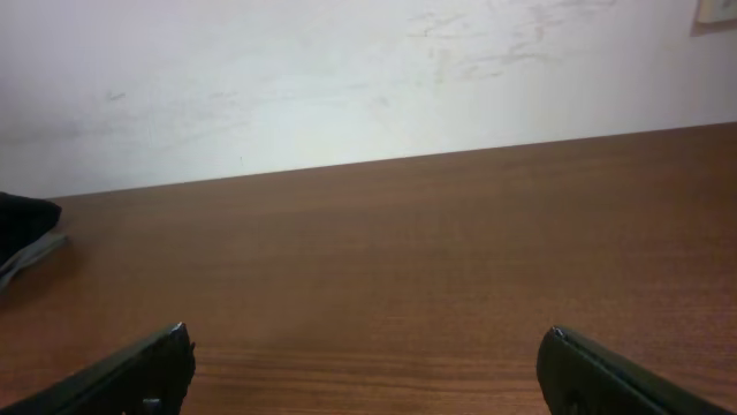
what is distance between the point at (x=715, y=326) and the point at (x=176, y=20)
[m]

0.706

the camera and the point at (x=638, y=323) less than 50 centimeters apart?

yep

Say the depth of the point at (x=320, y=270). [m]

0.401

